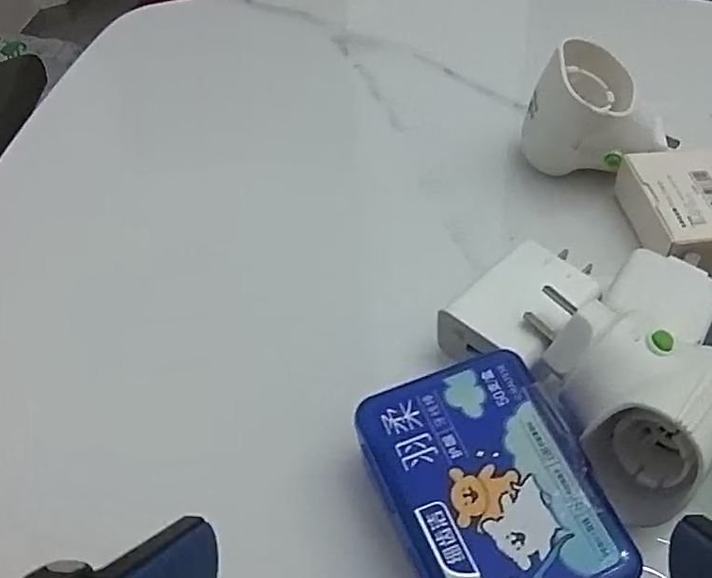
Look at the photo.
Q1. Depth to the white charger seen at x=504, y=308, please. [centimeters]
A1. 25.3

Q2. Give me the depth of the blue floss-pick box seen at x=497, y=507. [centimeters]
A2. 19.1

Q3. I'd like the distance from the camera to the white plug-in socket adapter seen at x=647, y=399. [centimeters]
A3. 19.4

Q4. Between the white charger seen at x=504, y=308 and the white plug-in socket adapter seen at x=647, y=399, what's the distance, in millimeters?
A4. 72

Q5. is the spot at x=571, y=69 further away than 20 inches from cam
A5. No.

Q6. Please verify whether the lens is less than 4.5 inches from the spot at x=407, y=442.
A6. No.

